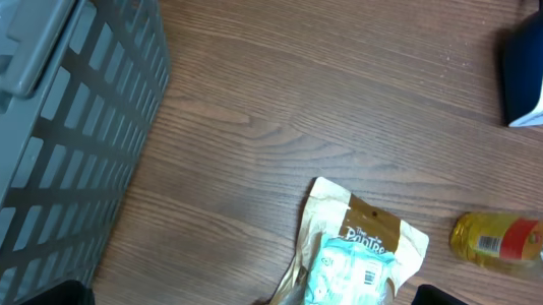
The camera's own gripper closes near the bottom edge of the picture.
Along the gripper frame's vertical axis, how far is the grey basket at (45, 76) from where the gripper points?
The up/down move of the end effector in its own frame that lines it up with the grey basket at (45, 76) is 5.2 centimeters up.

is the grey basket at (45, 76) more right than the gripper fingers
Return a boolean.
false

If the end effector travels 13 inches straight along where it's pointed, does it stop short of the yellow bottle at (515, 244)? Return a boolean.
false

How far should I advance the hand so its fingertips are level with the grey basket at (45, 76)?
The grey basket at (45, 76): 7.4 centimeters.

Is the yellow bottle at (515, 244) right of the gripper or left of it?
Right!

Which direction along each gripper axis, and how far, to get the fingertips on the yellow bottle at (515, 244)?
The gripper should go 25.7 centimeters to the right, 11.7 centimeters down and 18.5 centimeters forward.

